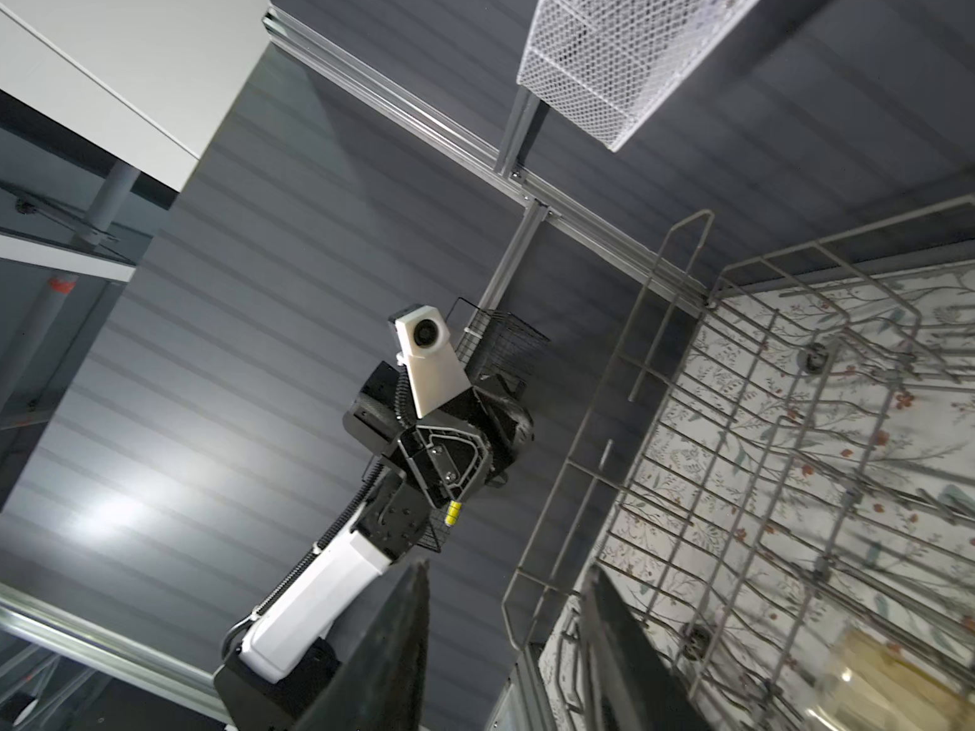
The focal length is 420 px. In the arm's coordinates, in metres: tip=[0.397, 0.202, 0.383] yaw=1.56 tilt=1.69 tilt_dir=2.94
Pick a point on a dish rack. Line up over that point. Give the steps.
Dish rack: pixel (885, 552)
Spot straight below the gripper: below the picture
Error right in the picture ≈ 0.028 m
Error up in the picture ≈ 0.226 m
Picture right, in the arm's axes = (cos(yaw), sin(yaw)) = (cos(1.56), sin(1.56)) = (0.011, 1.000)
Picture up, in the arm's axes = (-sin(yaw), cos(yaw)) = (-1.000, 0.011)
Move = error right × picture right + error up × picture up = 0.028 × (0.011, 1.000) + 0.226 × (-1.000, 0.011) = (-0.226, 0.030) m
Goal = tip + move = (0.397, 0.202) + (-0.226, 0.030) = (0.171, 0.232) m
Distance to move = √((-0.226)² + 0.030²) = 0.228 m
Lined up to begin with (within 0.02 m)? 0.228 ≥ 0.02, so no
